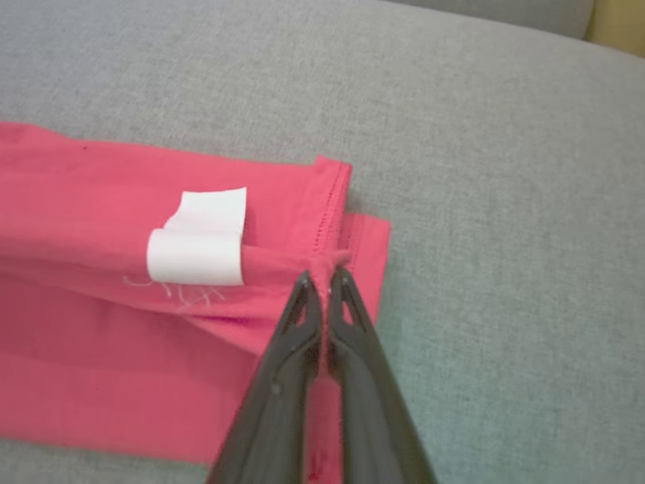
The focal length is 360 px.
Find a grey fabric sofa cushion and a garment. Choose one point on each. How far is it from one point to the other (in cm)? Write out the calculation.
Grey fabric sofa cushion: at (572, 178), depth: about 19.6 cm
Garment: at (25, 342), depth: about 14.4 cm
Offset in the image plane: about 27.3 cm
Depth offset = 19.6 - 14.4 = 5.2 cm
Total distance = sqrt(offset in the image plane^2 + depth offset^2) = sqrt(27.3^2 + 5.2^2) = 27.8 cm
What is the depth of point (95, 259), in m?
0.117
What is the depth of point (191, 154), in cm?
16.5
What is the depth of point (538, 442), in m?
0.148
